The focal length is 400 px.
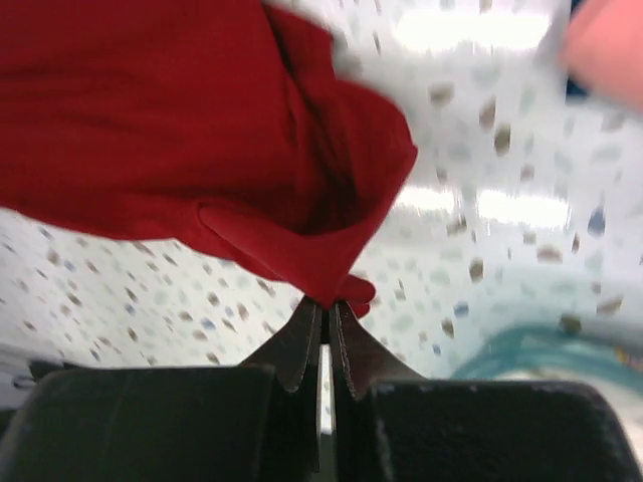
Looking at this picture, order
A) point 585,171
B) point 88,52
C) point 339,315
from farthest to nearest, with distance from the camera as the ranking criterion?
point 88,52 > point 585,171 > point 339,315

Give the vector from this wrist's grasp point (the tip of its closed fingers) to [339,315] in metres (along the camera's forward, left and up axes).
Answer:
(-0.039, -0.004, -0.001)

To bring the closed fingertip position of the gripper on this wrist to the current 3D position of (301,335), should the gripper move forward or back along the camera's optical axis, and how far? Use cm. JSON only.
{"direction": "back", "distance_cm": 5.4}

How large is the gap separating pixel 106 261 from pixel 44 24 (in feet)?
0.891

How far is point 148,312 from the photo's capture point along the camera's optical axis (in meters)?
0.524

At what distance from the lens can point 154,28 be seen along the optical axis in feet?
1.064

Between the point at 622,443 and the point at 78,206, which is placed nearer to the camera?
the point at 622,443

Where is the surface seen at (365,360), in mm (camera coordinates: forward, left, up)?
(80, -7, -23)

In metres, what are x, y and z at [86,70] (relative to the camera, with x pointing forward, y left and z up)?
(0.352, 0.219, 0.159)

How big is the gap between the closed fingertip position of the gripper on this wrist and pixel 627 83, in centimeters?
22.4

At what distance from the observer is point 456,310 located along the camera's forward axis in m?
0.391

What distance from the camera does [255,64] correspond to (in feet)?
1.062

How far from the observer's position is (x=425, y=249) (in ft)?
1.224

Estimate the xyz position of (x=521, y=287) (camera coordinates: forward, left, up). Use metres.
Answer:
(0.362, -0.177, -0.037)

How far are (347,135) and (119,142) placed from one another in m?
0.219

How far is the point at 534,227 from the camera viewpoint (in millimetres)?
336

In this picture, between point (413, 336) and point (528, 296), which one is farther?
point (413, 336)

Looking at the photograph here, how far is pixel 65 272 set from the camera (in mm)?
538

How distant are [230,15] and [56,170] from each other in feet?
0.777

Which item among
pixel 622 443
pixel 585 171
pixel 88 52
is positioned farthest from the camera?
pixel 88 52

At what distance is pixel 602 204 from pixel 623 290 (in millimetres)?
83

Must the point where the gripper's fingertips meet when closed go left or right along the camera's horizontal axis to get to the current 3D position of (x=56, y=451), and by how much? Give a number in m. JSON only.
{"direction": "left", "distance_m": 0.019}

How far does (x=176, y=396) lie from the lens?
0.032 metres

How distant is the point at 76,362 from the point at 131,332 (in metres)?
0.155

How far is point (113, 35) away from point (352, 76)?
20.7 centimetres

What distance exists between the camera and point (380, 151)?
1.061 feet
